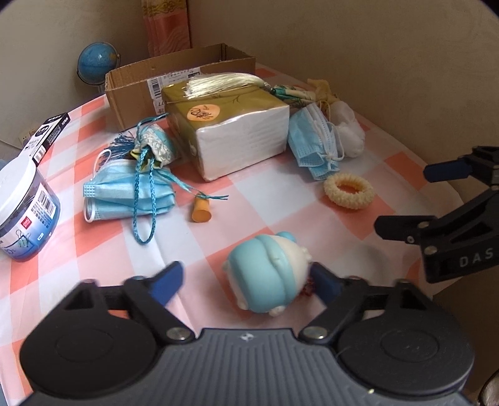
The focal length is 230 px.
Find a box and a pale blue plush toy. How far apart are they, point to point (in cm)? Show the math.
Box: at (134, 86), depth ≈ 24.7 cm
Pale blue plush toy: at (267, 268), depth ≈ 11.8 cm
Gap in the image plane ≈ 24.9 cm
Depth gap = 24.7 − 11.8 = 12.9 cm
Total distance = √(gap in the image plane² + depth gap²) = √(24.9² + 12.9²) = 28.0 cm
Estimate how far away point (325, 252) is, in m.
0.168
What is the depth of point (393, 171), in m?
0.228
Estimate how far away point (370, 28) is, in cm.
22.1
